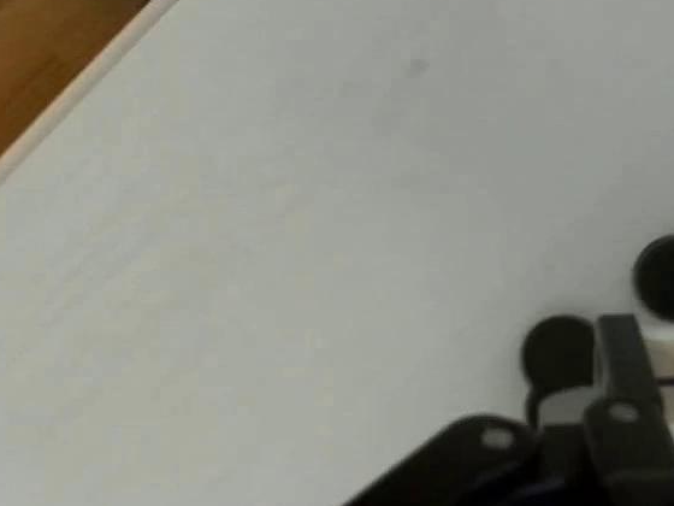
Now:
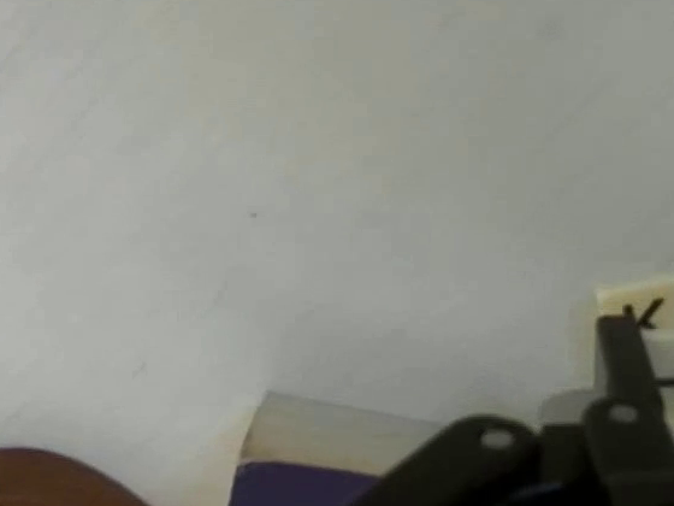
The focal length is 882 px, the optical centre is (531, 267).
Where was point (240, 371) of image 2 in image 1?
out of view
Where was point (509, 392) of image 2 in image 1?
out of view
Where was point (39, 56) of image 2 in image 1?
out of view
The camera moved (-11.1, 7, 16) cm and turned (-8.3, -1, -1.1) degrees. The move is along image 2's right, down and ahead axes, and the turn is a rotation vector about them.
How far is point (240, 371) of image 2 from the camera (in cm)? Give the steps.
Same point in image 1: out of view, so can't triangulate
Depth by eye ≈ 18.2 cm
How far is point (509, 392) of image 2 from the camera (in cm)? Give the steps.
Same point in image 1: out of view, so can't triangulate
Depth by eye ≈ 19.1 cm
